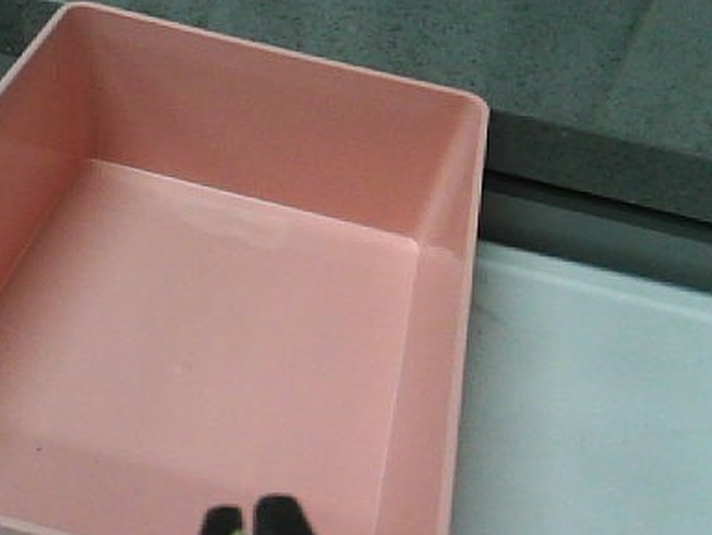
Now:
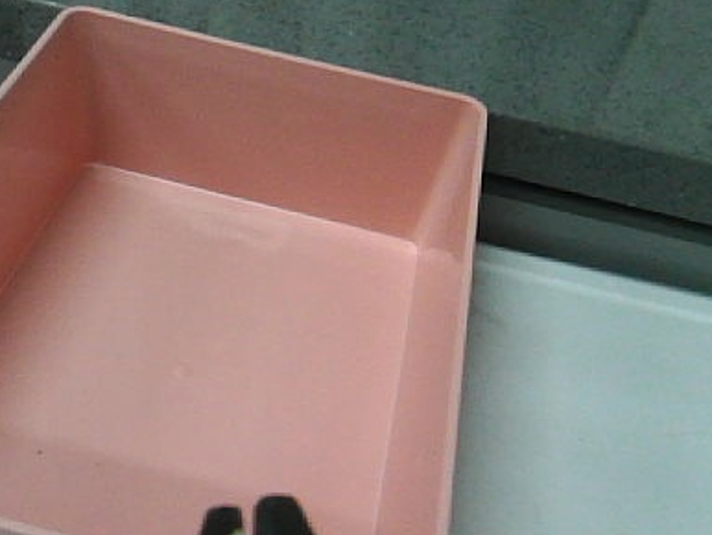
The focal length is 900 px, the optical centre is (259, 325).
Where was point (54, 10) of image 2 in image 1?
[54, 4]
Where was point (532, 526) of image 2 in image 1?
[532, 525]
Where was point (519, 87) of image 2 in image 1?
[521, 84]
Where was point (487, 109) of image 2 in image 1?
[489, 106]
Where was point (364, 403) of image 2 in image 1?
[364, 400]
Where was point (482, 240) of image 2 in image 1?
[483, 238]
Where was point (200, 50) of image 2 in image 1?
[200, 46]
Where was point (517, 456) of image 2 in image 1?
[518, 454]
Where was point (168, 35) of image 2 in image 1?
[169, 31]
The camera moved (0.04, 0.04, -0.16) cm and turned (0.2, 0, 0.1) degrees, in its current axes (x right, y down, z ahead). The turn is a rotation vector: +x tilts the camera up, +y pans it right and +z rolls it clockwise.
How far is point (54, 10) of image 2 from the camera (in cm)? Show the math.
In image 1: (54, 4)
Lens distortion: small
Corrected for the turn = (54, 4) rotated by (-0.2, 0, -0.1) degrees = (54, 8)
Disparity in y = 8 − 10 = -2 px, too small to triangulate
Depth ≈ 51.0 cm
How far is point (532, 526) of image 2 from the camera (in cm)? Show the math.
In image 1: (532, 525)
Lens distortion: small
Corrected for the turn = (532, 525) rotated by (-0.2, 0, -0.1) degrees = (533, 528)
Disparity in y = 528 − 526 = 2 px, too small to triangulate
Depth ≈ 41.9 cm
